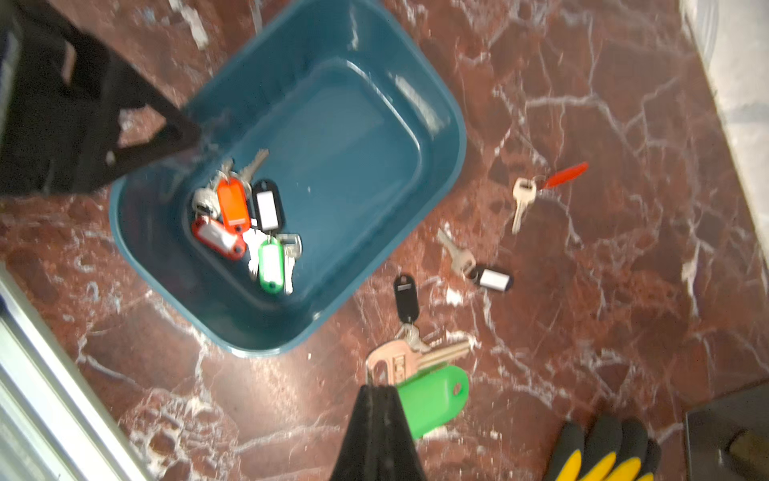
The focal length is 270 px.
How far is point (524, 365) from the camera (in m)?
0.303
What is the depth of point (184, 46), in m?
0.236
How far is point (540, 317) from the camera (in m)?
0.301
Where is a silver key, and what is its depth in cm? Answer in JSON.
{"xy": [524, 189], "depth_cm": 28.5}
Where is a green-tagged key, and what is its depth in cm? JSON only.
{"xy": [270, 249], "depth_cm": 25.1}
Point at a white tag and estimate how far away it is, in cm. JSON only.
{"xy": [265, 201], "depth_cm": 24.7}
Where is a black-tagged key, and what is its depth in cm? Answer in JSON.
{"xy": [404, 286], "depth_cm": 27.6}
